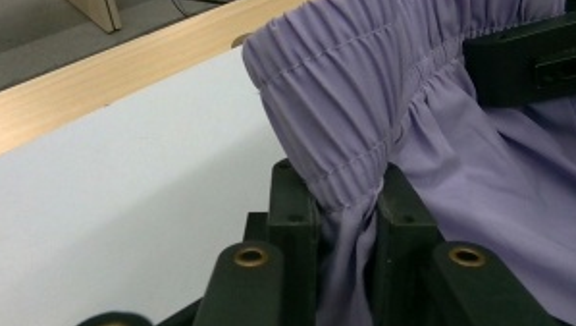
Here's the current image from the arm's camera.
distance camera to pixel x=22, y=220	23.2 cm
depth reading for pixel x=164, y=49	38.5 cm
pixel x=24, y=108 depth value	32.4 cm
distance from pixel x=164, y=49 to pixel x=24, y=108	12.6 cm
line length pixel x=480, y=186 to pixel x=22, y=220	23.4 cm
